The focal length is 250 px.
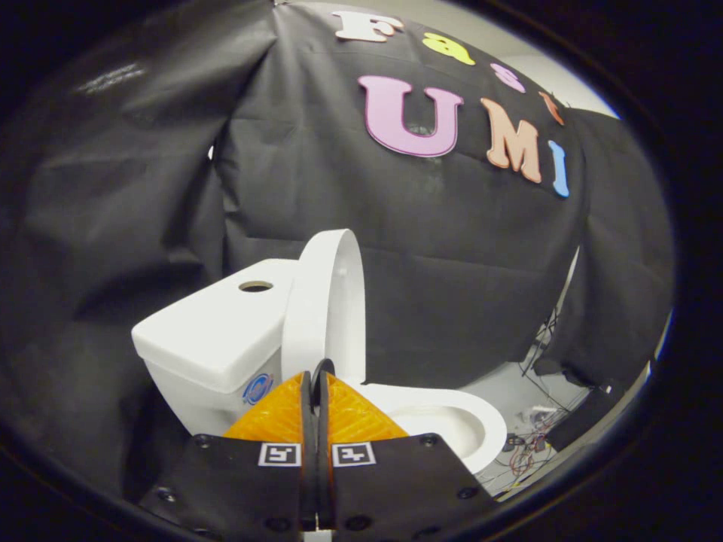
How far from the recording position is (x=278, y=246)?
632mm

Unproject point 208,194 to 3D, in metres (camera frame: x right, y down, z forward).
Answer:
(-0.344, -0.210, 0.464)

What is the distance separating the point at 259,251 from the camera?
0.62 m

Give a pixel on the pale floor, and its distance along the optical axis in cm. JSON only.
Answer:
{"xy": [502, 391], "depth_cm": 92.3}

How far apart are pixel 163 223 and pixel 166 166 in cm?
12.1

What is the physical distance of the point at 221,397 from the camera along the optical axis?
0.480ft

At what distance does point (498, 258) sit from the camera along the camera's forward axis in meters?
0.74

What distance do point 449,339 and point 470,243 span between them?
38.7 cm

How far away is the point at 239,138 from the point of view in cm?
51.1

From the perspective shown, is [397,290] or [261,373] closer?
[261,373]

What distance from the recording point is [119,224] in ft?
0.69

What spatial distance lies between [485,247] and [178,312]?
801 mm

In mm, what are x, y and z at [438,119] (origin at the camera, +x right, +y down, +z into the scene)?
(251, -511, 572)

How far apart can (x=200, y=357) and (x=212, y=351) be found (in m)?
0.01

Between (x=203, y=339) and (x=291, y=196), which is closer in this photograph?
(x=203, y=339)

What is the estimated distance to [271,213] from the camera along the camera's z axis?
60.0cm

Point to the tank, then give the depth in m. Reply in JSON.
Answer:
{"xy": [212, 331], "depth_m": 0.177}

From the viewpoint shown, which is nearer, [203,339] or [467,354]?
[203,339]

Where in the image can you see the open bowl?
[451,421]

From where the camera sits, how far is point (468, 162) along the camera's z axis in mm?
633
